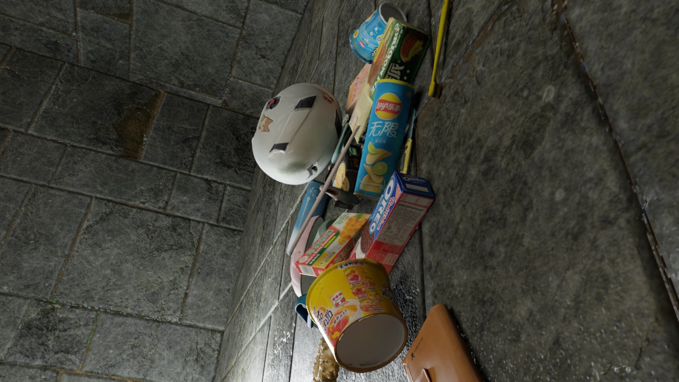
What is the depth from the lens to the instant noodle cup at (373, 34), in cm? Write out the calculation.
Edges: (397, 5), (355, 55)
True span across the line of sight ≈ 14.1 cm
Apparent span = √((397 − 355)² + (55 − 5)²) = 65 px
Focal length ≈ 490 px
Distance from the camera = focal length × true span ÷ apparent span = 490 × 14.1 ÷ 65 = 106.3 cm
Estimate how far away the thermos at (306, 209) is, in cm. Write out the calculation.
Edges: (311, 180), (288, 250)
True span across the line of sight ≈ 20.0 cm
Apparent span = √((311 − 288)² + (250 − 180)²) = 74 px
Distance from the camera = focal length × true span ÷ apparent span = 490 × 20.0 ÷ 74 = 132.4 cm
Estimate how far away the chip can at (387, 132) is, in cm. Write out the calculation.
Edges: (396, 79), (373, 198)
True span across the line of sight ≈ 21.6 cm
Apparent span = √((396 − 373)² + (198 − 79)²) = 121 px
Distance from the camera = focal length × true span ÷ apparent span = 490 × 21.6 ÷ 121 = 87.5 cm
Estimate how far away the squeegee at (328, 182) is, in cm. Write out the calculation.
Edges: (357, 125), (290, 255)
True span across the line of sight ≈ 27.8 cm
Apparent span = √((357 − 290)² + (255 − 125)²) = 146 px
Distance from the camera = focal length × true span ÷ apparent span = 490 × 27.8 ÷ 146 = 93.3 cm
